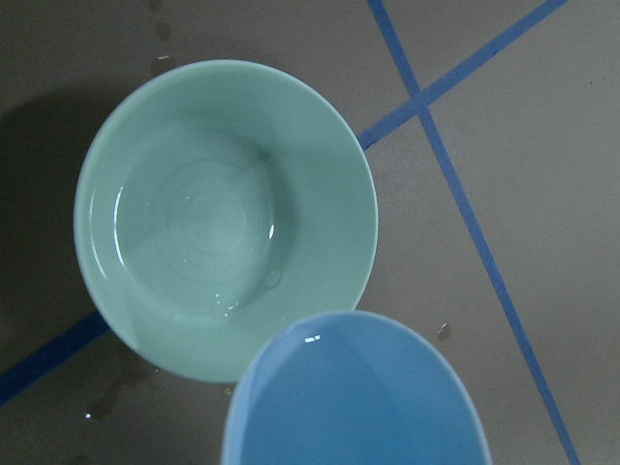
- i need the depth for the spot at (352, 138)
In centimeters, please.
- 19.1cm.
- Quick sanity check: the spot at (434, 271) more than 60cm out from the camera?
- No.
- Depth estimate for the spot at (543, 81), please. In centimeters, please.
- 33.2cm.
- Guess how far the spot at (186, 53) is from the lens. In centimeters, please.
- 20.0cm.
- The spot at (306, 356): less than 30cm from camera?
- Yes.
